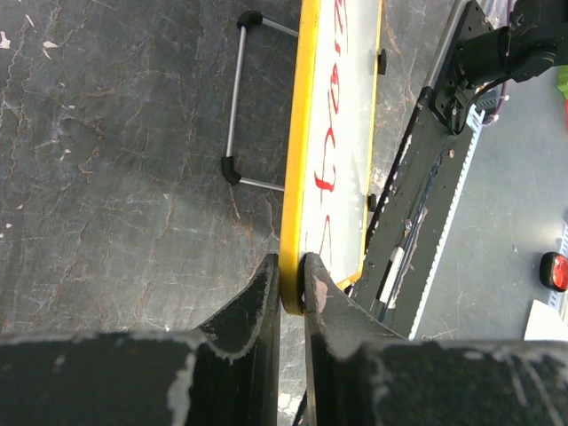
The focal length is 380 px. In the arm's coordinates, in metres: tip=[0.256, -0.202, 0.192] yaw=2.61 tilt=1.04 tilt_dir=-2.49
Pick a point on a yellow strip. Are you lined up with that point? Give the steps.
Yellow strip: pixel (289, 219)
Where the gripper would land, going straight down: (168, 246)
Offset right in the image ≈ -0.013 m, ignoring height (the point only appears right of the landing spot because of the viewpoint)
Offset up in the image ≈ 0.016 m
Image right, in the arm's axes = (cos(yaw), sin(yaw)) = (cos(2.61), sin(2.61)) = (-0.862, 0.507)
Image up, in the arm's axes = (-sin(yaw), cos(yaw)) = (-0.507, -0.862)
Move = offset right · image right + offset up · image up = -0.013 · (-0.862, 0.507) + 0.016 · (-0.507, -0.862) = (0.003, -0.020) m
New position = tip + move = (0.256, -0.202) + (0.003, -0.020) = (0.259, -0.222) m
Distance to move = √(0.003² + (-0.020)²) = 0.02022 m
Lined up (within 0.02 m)? 0.02022 ≥ 0.02, so no
